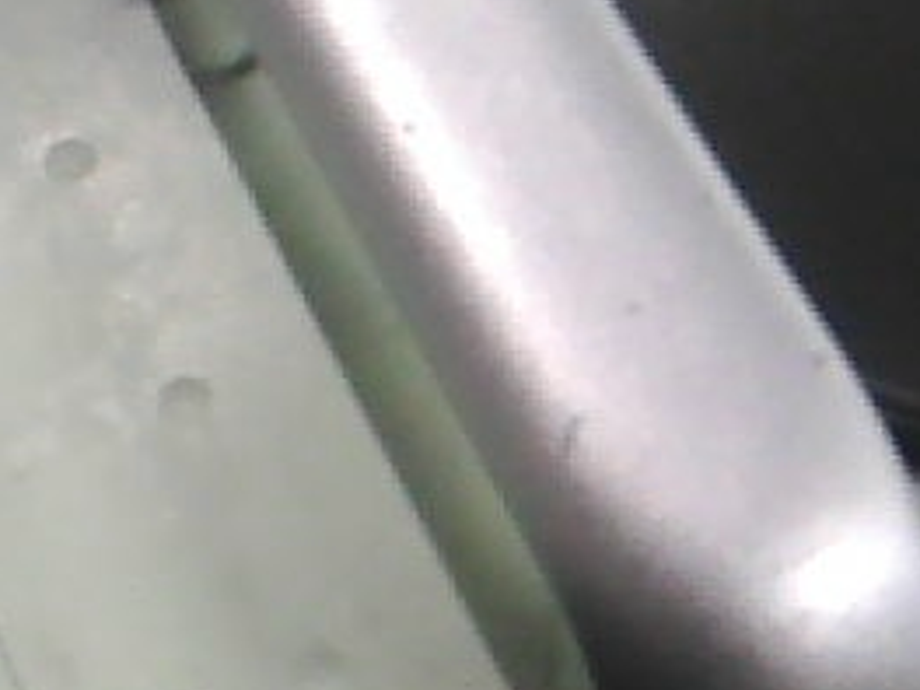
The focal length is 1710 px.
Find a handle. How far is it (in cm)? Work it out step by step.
Position in the image: (680, 439)
Edge pixels: (424, 344), (726, 183)
Apparent size = sqrt((726 - 424)**2 + (344 - 183)**2) = 342 px
Physical size ~ 2.2 cm
Depth = focal length * physical size / apparent size = 1710 * 2.2 / 342 = 11.0 cm
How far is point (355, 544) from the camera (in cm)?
13.8
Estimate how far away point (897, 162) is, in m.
0.26
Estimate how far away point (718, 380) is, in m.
0.10
